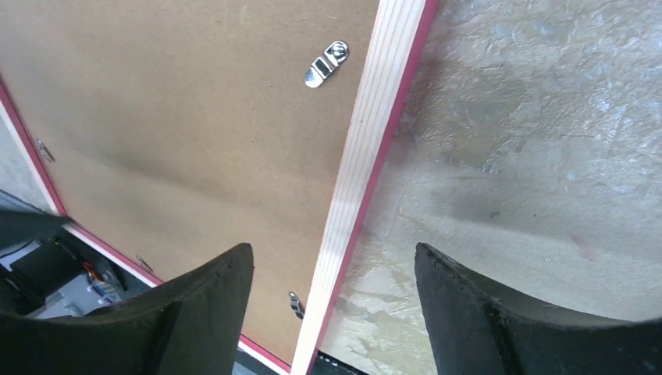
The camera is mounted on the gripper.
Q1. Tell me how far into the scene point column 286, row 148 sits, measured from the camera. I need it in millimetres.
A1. 185 millimetres

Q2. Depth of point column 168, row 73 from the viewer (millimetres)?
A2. 198 millimetres

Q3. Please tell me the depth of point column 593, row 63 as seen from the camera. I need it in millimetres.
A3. 105 millimetres

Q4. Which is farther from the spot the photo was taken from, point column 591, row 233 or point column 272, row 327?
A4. point column 272, row 327

